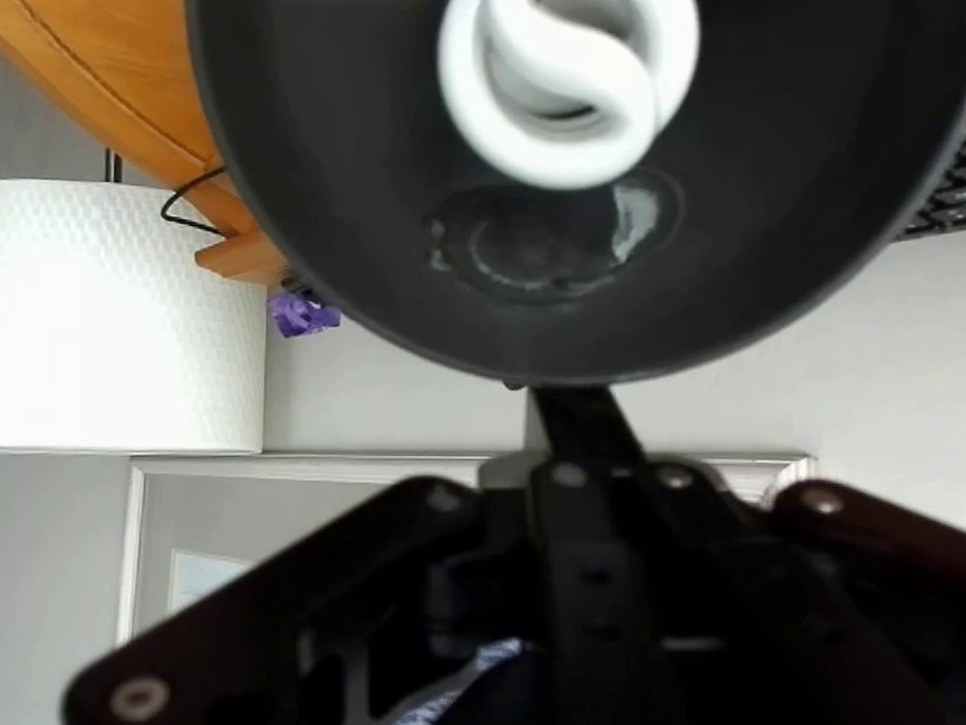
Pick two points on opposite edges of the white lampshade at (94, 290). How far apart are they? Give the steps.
Real span ≈ 23.1 cm
Edges: (90, 452), (97, 184)
Apparent span = √((97 - 90)² + (452 - 184)²) = 268 px
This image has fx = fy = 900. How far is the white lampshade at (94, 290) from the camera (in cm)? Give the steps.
Depth = focal length · real span / apparent span = 900 · 23.1 / 268 = 77.6 cm
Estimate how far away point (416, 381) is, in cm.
82.5
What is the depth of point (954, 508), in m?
0.493
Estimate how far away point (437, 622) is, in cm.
12.3
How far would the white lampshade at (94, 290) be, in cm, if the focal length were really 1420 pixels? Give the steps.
Depth = focal length · real span / apparent span = 1420 · 23.1 / 268 = 122.4 cm
